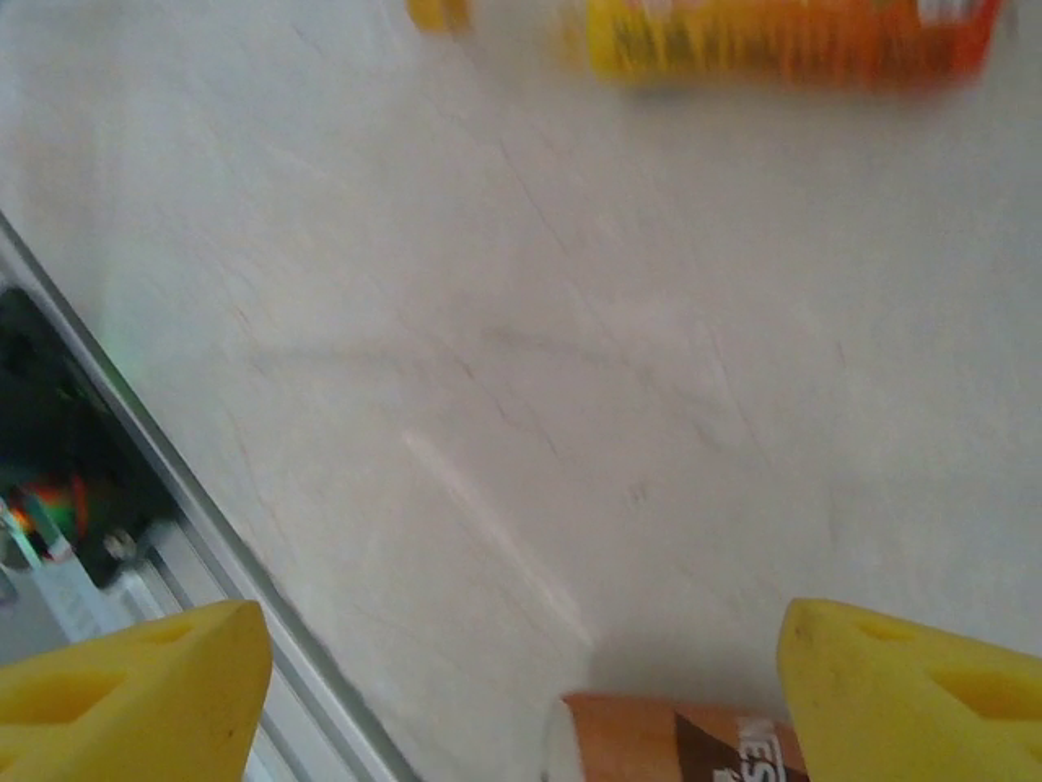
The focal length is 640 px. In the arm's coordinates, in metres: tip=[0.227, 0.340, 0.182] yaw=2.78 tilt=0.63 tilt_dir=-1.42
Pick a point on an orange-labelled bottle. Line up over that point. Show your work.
Orange-labelled bottle: pixel (764, 33)
Spot straight below the gripper: (666, 512)
Offset right in the picture ≈ 0.041 m
Offset up in the picture ≈ 0.154 m
Picture right, in the arm's axes = (cos(yaw), sin(yaw)) = (cos(2.78), sin(2.78)) = (-0.935, 0.354)
Picture up, in the arm's axes = (-sin(yaw), cos(yaw)) = (-0.354, -0.935)
Move = offset right × picture right + offset up × picture up = 0.041 × (-0.935, 0.354) + 0.154 × (-0.354, -0.935) = (-0.093, -0.129) m
Goal = tip + move = (0.227, 0.340) + (-0.093, -0.129) = (0.134, 0.211) m
Distance to move = √((-0.093)² + (-0.129)²) = 0.159 m
Lined up before the move (within 0.02 m)? 0.159 ≥ 0.02, so no
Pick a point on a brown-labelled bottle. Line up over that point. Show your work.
Brown-labelled bottle: pixel (682, 742)
Spot straight below the gripper: (666, 512)
Offset right in the picture ≈ 0.006 m
Offset up in the picture ≈ -0.076 m
Picture right, in the arm's axes = (cos(yaw), sin(yaw)) = (cos(2.78), sin(2.78)) = (-0.935, 0.354)
Picture up, in the arm's axes = (-sin(yaw), cos(yaw)) = (-0.354, -0.935)
Move = offset right × picture right + offset up × picture up = 0.006 × (-0.935, 0.354) + (-0.076) × (-0.354, -0.935) = (0.021, 0.073) m
Goal = tip + move = (0.227, 0.340) + (0.021, 0.073) = (0.248, 0.413) m
Distance to move = √(0.021² + 0.073²) = 0.076 m
Lined up before the move (within 0.02 m)? 0.076 ≥ 0.02, so no
